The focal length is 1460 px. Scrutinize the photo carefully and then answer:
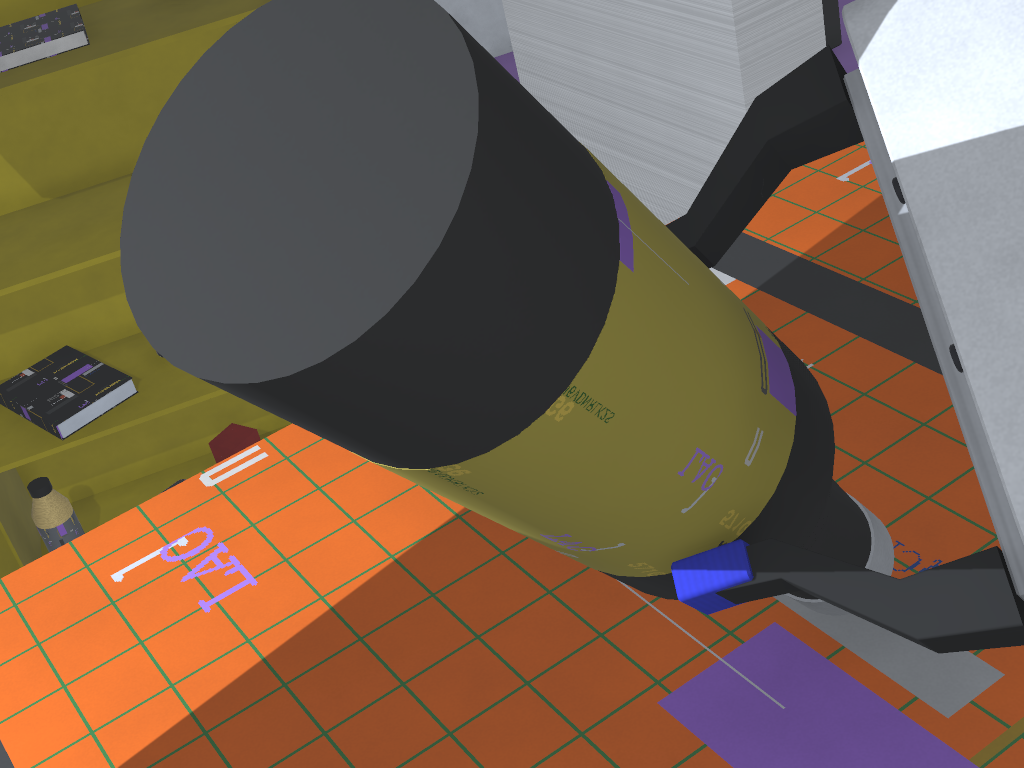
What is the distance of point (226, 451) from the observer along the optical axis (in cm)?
209.2

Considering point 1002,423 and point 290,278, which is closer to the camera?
point 290,278

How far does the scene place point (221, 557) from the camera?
472mm

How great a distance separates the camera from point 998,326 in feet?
0.766

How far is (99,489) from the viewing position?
2.151 metres

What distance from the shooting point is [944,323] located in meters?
0.259

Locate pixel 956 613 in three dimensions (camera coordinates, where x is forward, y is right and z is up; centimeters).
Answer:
(23.9, 7.3, -3.8)

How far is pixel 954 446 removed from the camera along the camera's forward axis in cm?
44.1

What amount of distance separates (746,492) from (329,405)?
3.84 inches

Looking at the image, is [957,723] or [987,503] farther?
[957,723]

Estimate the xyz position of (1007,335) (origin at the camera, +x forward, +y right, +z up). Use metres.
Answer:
(0.232, 0.079, 0.008)

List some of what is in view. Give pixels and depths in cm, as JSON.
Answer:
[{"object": "bottle", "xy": [469, 299], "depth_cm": 18.6}]

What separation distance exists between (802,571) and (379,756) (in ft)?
0.554

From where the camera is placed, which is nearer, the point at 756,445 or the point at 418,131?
the point at 418,131

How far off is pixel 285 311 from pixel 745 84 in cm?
107.4

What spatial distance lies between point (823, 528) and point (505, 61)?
10.006 ft

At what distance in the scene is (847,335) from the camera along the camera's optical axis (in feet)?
1.647

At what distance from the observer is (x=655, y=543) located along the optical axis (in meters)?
0.259
